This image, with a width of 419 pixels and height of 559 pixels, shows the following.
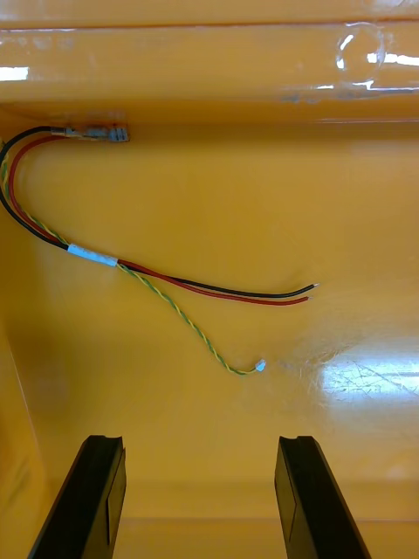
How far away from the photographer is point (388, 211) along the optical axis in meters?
0.161

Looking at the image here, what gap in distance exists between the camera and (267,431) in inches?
8.52

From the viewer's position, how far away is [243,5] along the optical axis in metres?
0.077

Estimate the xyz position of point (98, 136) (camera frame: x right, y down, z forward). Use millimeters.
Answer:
(-44, -60, 145)

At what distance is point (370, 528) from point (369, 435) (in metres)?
0.090

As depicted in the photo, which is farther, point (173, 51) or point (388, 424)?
point (388, 424)

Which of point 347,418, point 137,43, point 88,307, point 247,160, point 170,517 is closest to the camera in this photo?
point 137,43

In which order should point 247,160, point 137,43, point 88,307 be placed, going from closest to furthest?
1. point 137,43
2. point 247,160
3. point 88,307

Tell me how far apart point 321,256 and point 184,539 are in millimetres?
224

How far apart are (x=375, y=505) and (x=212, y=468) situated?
0.123 metres

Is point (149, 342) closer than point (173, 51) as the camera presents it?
No

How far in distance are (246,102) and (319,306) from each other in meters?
0.121

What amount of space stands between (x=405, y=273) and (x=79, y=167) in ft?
0.546

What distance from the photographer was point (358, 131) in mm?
148

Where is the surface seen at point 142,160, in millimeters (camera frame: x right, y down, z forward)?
(-27, -53, 154)

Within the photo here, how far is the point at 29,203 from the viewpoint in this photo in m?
0.162

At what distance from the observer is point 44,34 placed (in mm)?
79

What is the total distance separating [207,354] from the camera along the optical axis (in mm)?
194

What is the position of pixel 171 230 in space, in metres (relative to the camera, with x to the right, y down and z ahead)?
(-0.015, -0.024, 0.166)

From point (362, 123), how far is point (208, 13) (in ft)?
0.317

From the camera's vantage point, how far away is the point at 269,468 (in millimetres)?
229

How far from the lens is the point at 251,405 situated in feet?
0.683

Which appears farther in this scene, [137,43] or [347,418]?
[347,418]
